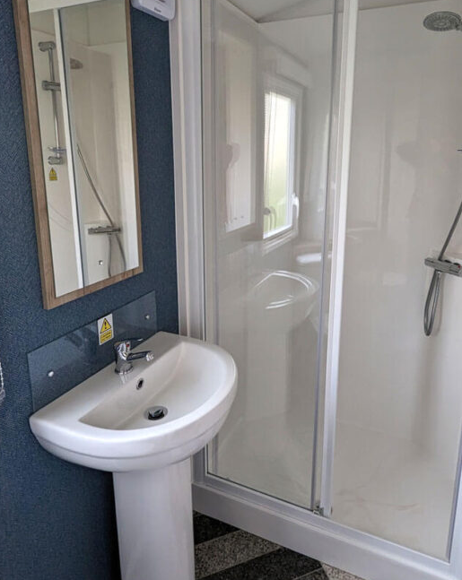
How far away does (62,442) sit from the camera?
1244mm

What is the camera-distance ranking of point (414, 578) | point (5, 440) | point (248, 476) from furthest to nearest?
1. point (248, 476)
2. point (414, 578)
3. point (5, 440)

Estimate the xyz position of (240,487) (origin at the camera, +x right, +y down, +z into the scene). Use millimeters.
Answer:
(49, 875, 2065)

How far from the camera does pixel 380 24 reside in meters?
1.93

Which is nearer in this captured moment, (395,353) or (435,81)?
(435,81)

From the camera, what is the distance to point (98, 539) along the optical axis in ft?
5.34

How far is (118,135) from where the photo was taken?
4.78ft

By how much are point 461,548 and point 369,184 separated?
1.58m

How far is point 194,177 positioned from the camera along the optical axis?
69.8 inches

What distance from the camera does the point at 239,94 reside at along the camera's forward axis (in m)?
1.79

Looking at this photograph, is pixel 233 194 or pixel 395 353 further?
pixel 395 353

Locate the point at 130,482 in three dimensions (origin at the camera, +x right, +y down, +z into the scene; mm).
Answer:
(-308, 591, 1448)

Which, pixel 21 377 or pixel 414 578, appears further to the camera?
pixel 414 578

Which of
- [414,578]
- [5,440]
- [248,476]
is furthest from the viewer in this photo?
[248,476]

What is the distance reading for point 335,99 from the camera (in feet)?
5.08

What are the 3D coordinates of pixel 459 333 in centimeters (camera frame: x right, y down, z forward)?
(111, 20, 211)

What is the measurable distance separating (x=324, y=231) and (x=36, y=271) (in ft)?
3.30

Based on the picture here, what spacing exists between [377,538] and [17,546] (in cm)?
128

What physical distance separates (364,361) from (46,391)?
166 centimetres

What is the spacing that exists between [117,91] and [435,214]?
1.54m

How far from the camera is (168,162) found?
1.73m

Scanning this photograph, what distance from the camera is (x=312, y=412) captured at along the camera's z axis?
1.98 m

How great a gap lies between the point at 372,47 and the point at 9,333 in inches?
75.9
